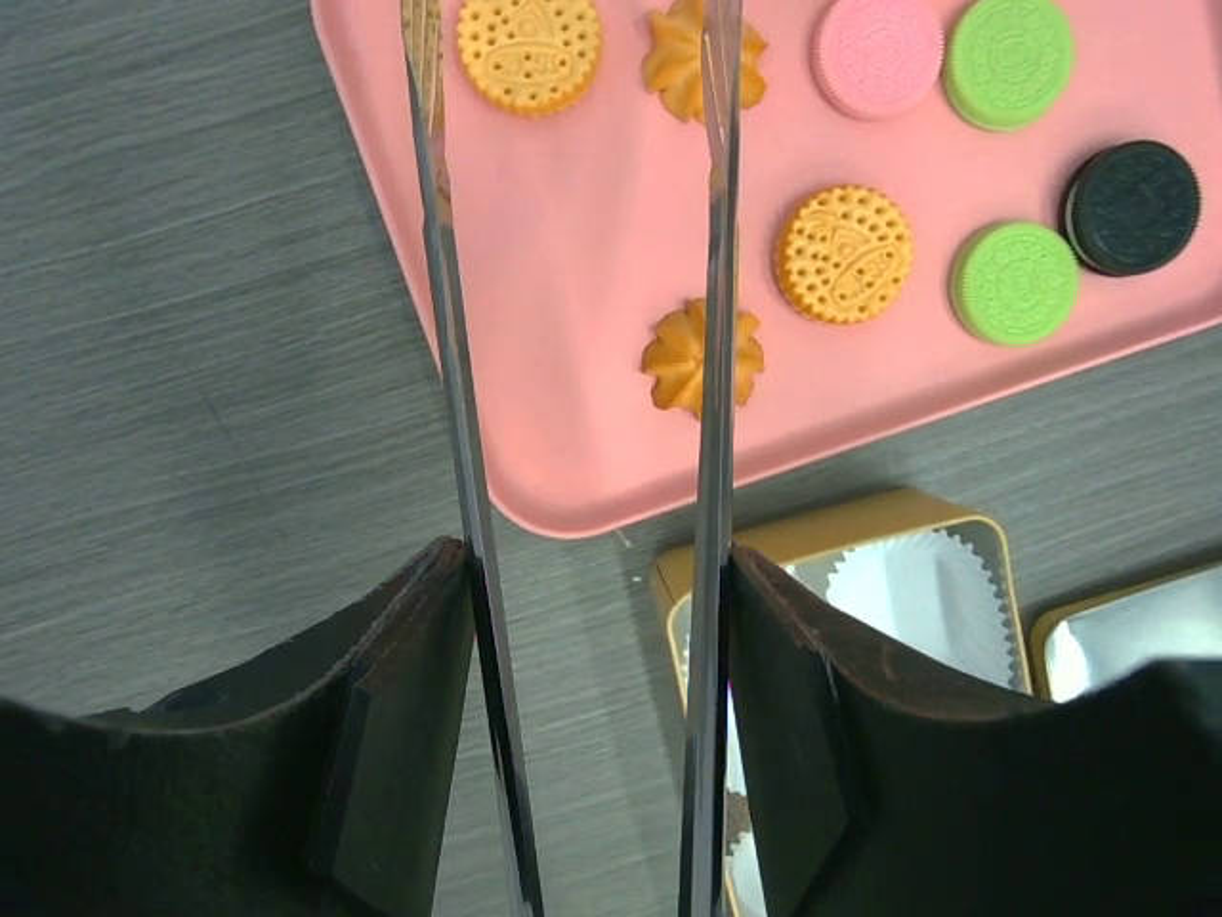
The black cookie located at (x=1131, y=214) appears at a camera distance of 262 millimetres.
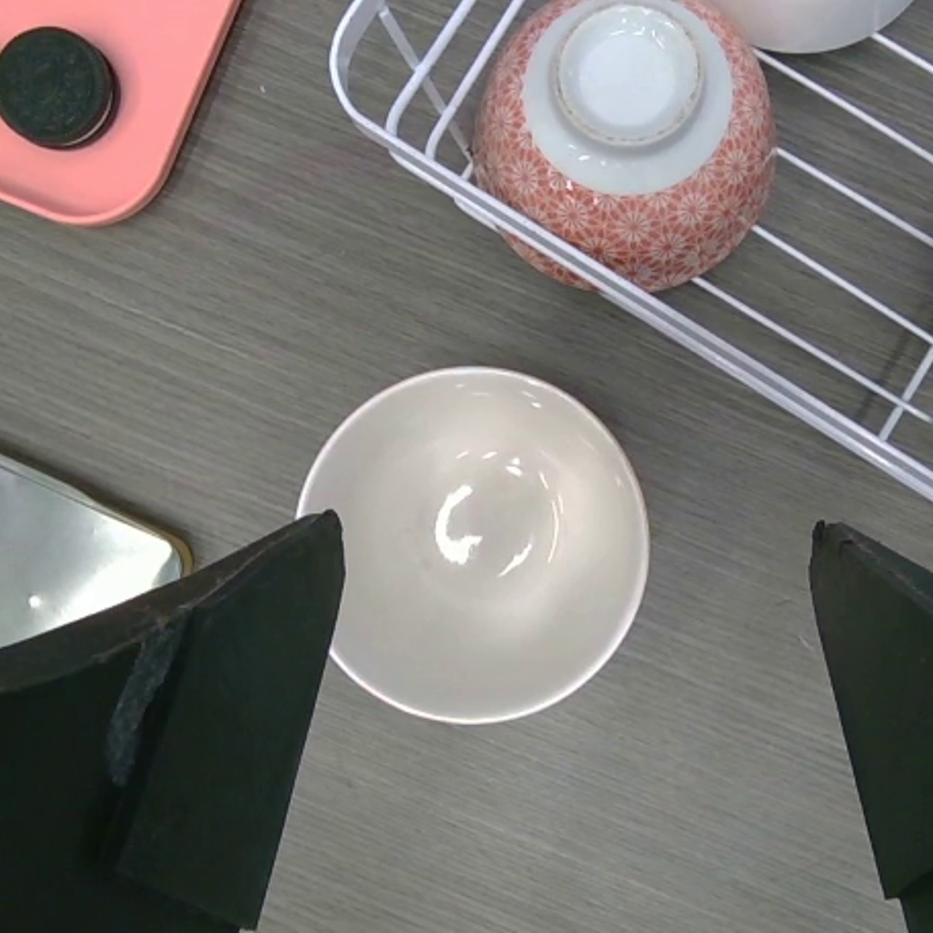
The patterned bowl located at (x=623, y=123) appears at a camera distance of 256 millimetres.
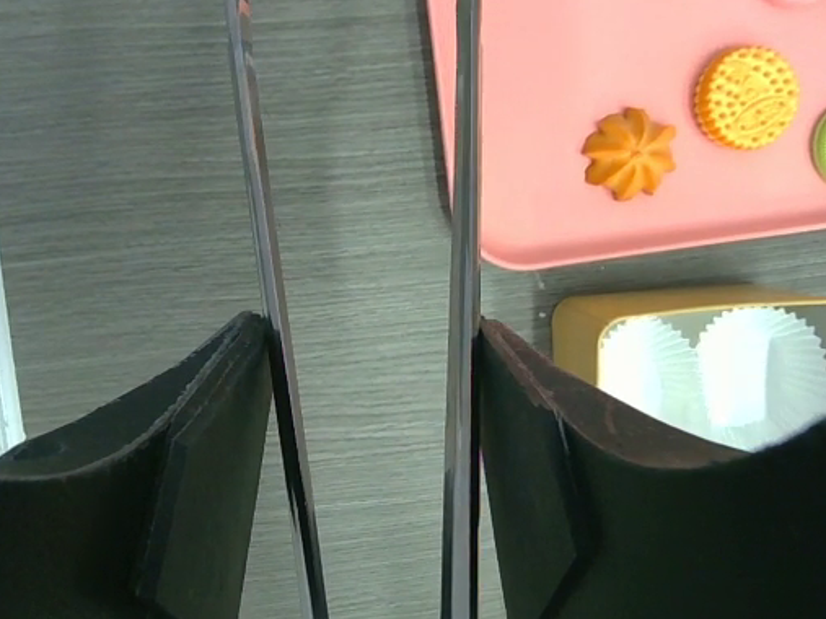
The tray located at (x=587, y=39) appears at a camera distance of 294 millimetres.
